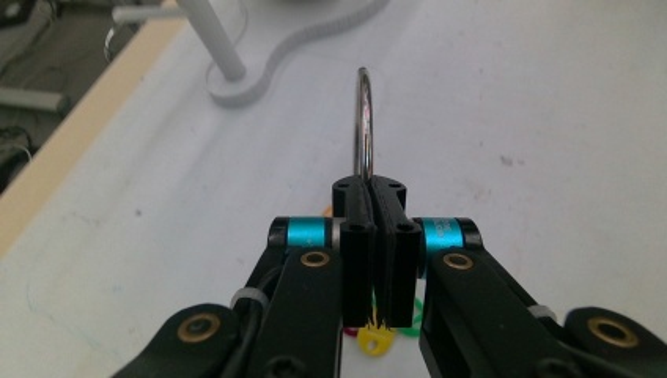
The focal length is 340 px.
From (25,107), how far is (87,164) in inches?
53.86

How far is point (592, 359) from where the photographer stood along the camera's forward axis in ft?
0.16

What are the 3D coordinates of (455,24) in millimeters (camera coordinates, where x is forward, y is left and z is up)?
(302, -108, 146)

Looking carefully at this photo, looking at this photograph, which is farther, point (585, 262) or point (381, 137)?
point (381, 137)

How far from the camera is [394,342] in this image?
8.00 inches

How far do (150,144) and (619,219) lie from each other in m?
0.36

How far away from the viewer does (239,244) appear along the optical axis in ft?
0.81

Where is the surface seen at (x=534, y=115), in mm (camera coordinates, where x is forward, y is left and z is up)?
(251, -148, 54)

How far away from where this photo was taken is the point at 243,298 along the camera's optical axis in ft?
0.21

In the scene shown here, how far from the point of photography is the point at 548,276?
0.20 meters

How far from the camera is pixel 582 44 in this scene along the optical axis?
27.1 cm

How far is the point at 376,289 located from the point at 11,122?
177.1 centimetres

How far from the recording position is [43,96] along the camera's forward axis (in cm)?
123.2

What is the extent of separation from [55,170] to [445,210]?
1.168 feet

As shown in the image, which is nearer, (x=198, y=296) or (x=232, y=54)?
(x=198, y=296)

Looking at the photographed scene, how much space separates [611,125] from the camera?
0.24 meters

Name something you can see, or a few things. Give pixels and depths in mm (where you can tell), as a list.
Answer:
- ring (362, 118)
- yellow tag (375, 339): 205 mm

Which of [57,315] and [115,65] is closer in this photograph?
[57,315]
